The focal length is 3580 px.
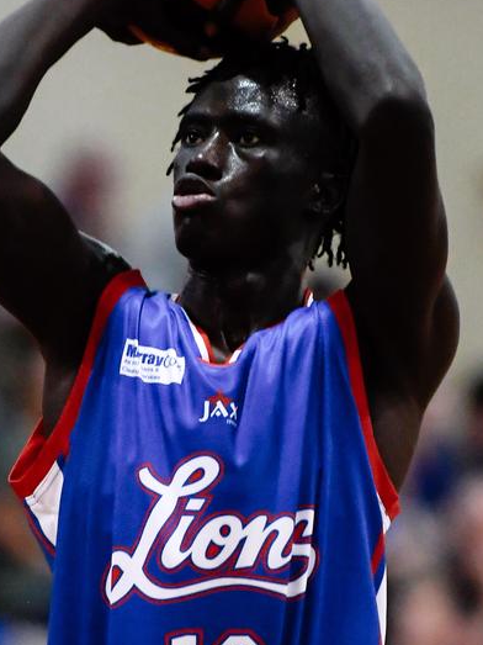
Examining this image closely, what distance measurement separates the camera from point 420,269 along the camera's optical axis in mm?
6015

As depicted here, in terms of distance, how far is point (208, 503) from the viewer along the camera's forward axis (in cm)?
605

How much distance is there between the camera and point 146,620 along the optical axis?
5989 mm

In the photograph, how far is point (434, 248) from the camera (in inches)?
237

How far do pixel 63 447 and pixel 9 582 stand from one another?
28.3 feet

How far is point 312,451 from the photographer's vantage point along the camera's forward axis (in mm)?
6149

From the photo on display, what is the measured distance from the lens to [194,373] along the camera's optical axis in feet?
20.5

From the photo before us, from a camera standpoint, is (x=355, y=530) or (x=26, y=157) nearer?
(x=355, y=530)

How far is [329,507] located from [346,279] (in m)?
13.3

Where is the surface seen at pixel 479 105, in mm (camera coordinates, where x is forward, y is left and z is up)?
(21318, -1419, 1291)

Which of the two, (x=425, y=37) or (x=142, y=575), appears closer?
(x=142, y=575)

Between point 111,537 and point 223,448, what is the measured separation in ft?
0.80

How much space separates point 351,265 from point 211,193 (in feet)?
1.09

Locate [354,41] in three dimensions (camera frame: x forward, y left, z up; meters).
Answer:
(5.94, -0.19, 0.47)

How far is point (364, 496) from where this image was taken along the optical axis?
20.3ft

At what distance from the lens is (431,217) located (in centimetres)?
598

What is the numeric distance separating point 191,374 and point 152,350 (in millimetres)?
102

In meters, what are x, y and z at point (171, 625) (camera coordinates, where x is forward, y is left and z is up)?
(5.98, 0.12, -0.51)

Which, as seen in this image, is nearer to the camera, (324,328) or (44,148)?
(324,328)

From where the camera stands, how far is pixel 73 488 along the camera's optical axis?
6.20 metres

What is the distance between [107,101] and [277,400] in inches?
567
